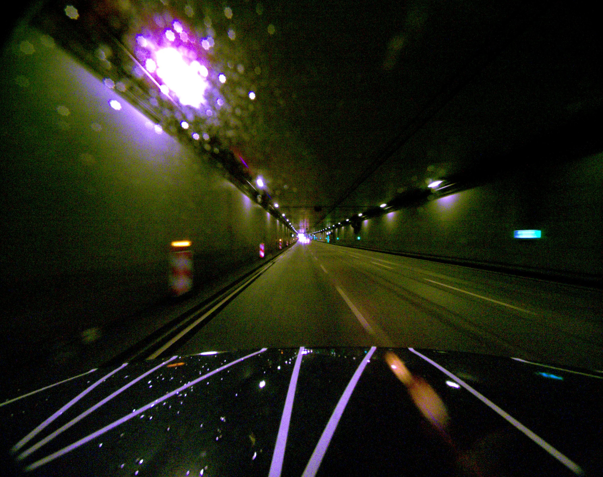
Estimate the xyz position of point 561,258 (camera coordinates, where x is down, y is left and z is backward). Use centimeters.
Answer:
(61, -910, -746)

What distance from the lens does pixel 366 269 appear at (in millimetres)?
11630

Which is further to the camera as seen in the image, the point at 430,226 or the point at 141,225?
the point at 430,226

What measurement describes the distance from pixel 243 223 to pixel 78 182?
28.9ft

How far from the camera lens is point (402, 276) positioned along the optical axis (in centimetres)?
926

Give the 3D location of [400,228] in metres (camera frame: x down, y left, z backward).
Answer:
(-1.15, -9.18, -19.87)

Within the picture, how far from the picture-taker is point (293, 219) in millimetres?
39317

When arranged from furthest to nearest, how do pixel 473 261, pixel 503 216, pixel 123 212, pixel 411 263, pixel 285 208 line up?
pixel 285 208
pixel 411 263
pixel 473 261
pixel 503 216
pixel 123 212

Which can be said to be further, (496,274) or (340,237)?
(340,237)

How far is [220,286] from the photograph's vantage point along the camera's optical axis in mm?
7286

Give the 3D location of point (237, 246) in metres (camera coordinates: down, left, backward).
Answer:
(0.27, 3.35, -10.86)

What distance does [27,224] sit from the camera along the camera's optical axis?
2.61 m

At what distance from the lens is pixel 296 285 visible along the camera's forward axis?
7798mm

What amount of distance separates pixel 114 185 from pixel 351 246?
36.4m

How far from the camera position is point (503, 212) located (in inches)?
378

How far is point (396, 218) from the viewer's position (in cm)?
2058

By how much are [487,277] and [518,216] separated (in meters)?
2.96

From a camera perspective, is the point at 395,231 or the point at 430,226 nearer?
the point at 430,226

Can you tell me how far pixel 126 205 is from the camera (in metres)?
4.05

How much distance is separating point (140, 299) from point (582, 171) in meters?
13.1

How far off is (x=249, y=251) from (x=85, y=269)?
10061 mm

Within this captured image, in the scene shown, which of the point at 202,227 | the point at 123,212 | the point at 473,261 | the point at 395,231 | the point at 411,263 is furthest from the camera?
the point at 395,231

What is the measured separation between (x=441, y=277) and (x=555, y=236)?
393cm
